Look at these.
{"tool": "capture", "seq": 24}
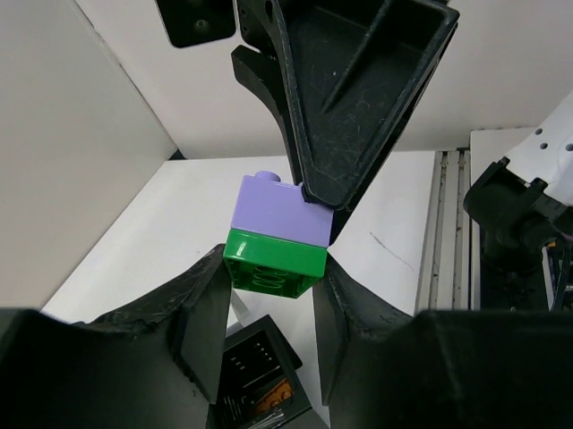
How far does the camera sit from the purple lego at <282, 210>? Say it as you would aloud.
eleven centimetres
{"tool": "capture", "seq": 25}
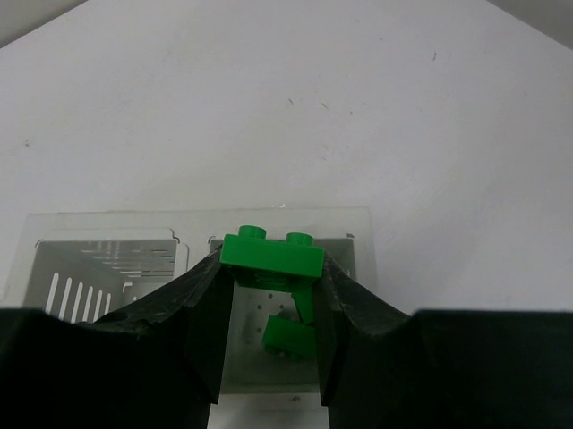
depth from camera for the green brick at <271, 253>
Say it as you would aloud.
eleven centimetres
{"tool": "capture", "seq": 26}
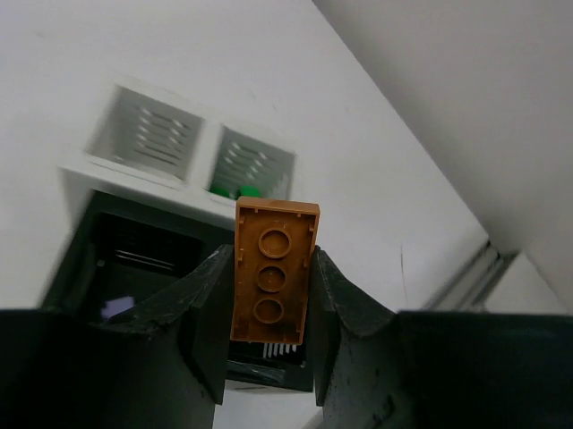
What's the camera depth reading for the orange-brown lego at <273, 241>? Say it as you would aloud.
fifteen centimetres
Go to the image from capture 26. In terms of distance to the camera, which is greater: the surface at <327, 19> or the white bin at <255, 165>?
the surface at <327, 19>
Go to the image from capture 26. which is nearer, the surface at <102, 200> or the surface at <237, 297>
the surface at <237, 297>
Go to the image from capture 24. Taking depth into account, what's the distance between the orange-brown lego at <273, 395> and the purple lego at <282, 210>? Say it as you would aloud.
thirty-six centimetres
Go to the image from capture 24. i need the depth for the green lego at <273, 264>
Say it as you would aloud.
eleven centimetres
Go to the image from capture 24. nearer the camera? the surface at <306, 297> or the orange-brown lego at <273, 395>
the orange-brown lego at <273, 395>
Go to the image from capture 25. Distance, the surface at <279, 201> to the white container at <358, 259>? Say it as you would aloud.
sixteen centimetres
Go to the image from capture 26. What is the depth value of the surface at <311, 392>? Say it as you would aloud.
twenty-five centimetres
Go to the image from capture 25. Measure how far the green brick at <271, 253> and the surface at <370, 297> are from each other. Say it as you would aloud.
three centimetres
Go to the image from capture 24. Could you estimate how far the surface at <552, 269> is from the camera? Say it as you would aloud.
forty-four centimetres
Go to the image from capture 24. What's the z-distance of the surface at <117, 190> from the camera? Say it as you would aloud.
eighty-four centimetres
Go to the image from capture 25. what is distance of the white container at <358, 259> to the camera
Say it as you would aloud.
eighteen centimetres
